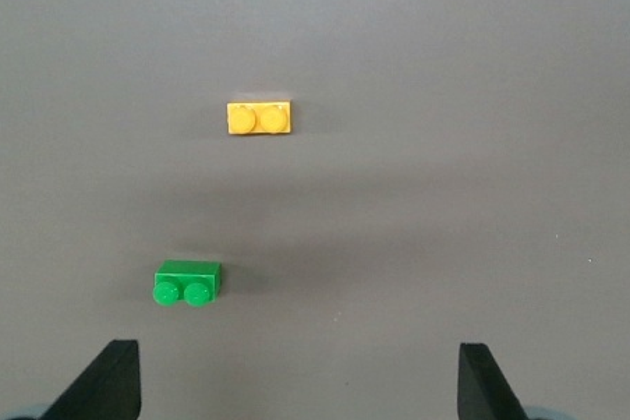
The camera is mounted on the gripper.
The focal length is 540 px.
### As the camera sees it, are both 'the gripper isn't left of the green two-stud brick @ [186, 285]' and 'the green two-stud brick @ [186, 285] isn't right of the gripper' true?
yes

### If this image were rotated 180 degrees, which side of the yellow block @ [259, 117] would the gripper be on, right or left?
left

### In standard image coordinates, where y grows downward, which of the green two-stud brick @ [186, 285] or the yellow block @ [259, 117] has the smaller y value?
the yellow block

